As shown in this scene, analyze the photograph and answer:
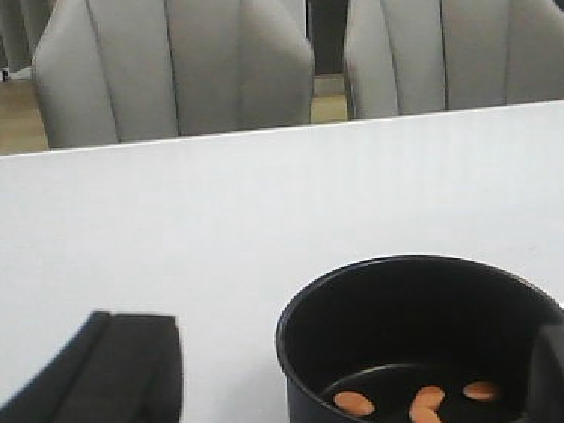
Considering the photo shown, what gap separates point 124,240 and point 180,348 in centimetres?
62.8

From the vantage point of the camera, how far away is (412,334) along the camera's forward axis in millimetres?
502

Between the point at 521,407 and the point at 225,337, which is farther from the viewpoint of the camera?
the point at 225,337

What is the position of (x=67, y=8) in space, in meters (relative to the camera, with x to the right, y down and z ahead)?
(-0.369, -0.351, 1.323)

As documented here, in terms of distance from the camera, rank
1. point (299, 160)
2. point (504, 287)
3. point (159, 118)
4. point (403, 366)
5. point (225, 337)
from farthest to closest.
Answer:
1. point (159, 118)
2. point (299, 160)
3. point (225, 337)
4. point (403, 366)
5. point (504, 287)

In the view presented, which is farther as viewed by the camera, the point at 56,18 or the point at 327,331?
the point at 56,18

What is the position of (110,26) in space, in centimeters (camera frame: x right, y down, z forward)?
(-30.3, -33.0, 135.7)

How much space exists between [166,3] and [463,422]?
112.3 centimetres

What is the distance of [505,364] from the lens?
0.47 metres

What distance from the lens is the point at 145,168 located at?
88.5cm

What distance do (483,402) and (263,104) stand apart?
0.99m

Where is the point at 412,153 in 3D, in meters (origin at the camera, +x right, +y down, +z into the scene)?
(0.158, -0.071, 0.886)

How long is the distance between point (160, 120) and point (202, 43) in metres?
0.17

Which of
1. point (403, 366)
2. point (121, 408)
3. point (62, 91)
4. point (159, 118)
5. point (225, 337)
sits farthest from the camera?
point (159, 118)

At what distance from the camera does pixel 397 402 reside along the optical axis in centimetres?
48.1

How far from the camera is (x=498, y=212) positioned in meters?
0.73

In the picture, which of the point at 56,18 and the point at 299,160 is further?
the point at 56,18

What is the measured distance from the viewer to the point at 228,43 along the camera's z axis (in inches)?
54.72

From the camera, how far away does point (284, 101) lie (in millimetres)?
1371

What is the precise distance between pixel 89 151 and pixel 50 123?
410 mm

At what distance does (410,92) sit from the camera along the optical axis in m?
1.45

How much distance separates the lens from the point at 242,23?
1.38 m

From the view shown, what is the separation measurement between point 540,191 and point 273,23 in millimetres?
727
